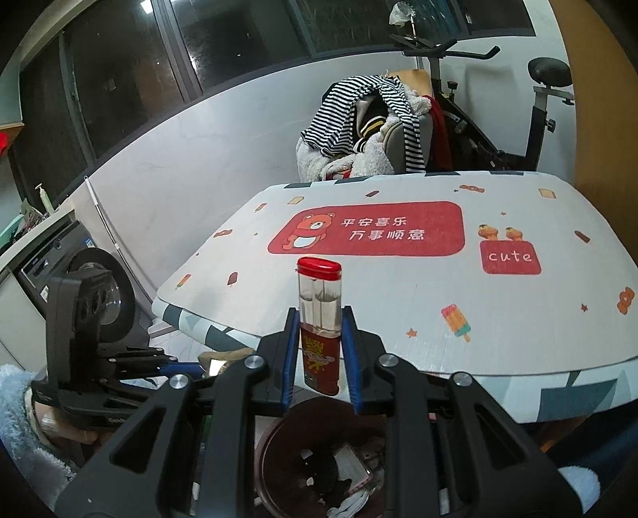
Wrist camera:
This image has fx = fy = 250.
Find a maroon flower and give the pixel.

I can't answer that: there isn't a maroon flower in the photo.

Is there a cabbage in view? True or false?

False.

What's the depth of the table at x=399, y=291 in this frame? [m] Tell me briefly.

Approximately 0.307 meters.

Where in the image can you see a washing machine?

x=122, y=275

